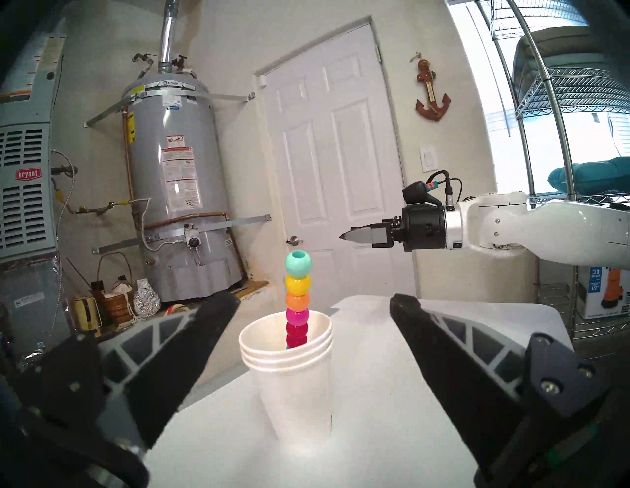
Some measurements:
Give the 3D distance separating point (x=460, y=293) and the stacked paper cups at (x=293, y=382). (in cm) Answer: Around 122.1 centimetres.
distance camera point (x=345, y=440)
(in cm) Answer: Around 21.3 centimetres.
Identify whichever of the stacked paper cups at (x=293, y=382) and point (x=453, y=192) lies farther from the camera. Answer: Point (x=453, y=192).
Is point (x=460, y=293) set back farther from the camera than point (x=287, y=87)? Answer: No.
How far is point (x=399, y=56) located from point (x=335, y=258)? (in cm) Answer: Around 115.3 centimetres.
